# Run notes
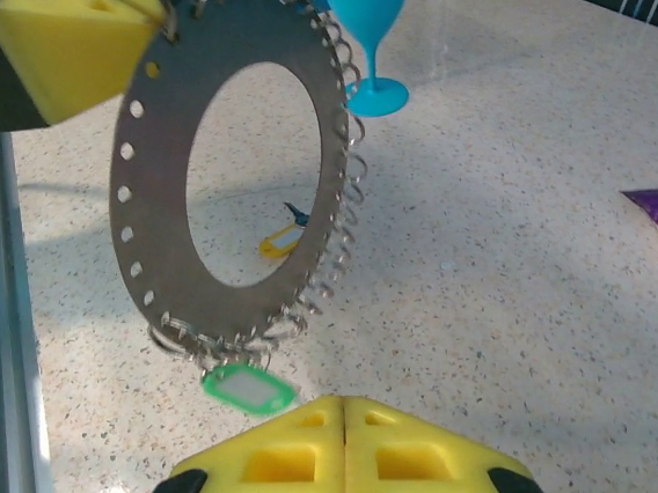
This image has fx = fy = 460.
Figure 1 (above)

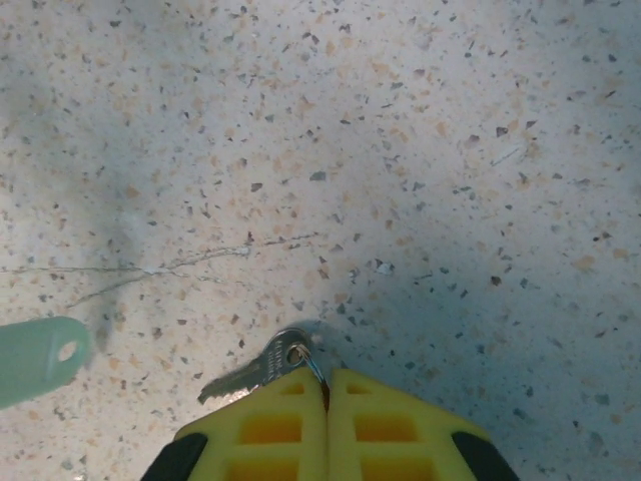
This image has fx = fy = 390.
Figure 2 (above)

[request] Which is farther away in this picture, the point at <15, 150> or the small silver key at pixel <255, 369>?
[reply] The point at <15, 150> is the farther one.
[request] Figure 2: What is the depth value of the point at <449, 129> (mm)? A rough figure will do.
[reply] The depth is 104 millimeters.
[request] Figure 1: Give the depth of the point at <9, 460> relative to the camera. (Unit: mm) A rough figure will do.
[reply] About 274 millimeters.
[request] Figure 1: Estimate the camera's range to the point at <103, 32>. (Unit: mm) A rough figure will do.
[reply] 114 millimeters, roughly.
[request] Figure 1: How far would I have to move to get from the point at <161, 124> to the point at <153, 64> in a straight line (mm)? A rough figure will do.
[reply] Roughly 16 millimeters in a straight line.
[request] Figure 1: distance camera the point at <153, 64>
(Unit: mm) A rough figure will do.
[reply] It's roughly 121 millimeters from the lens.
